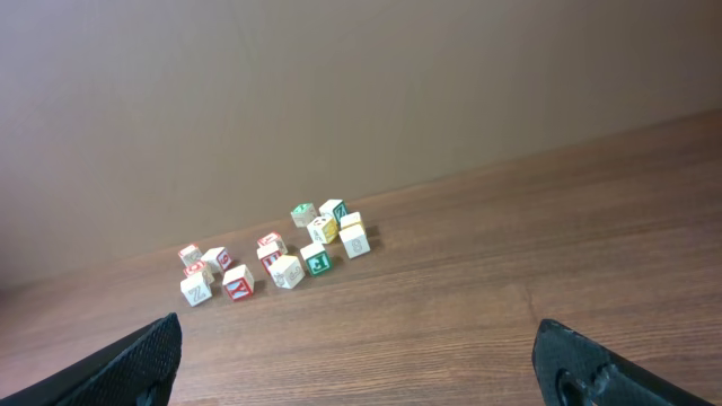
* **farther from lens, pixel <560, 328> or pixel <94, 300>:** pixel <94, 300>
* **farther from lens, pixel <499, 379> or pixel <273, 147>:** pixel <273, 147>
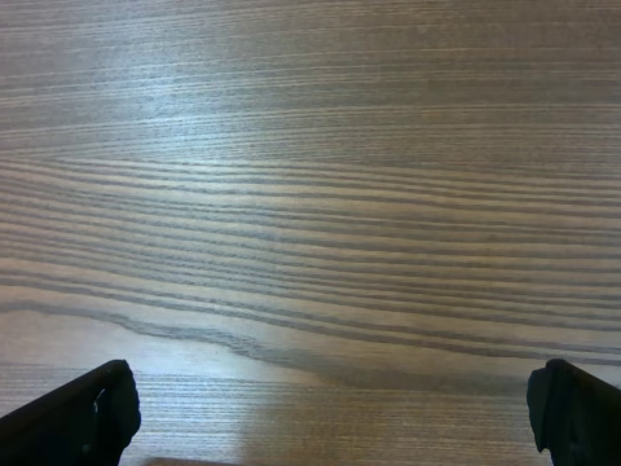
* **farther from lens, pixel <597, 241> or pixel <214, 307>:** pixel <214, 307>
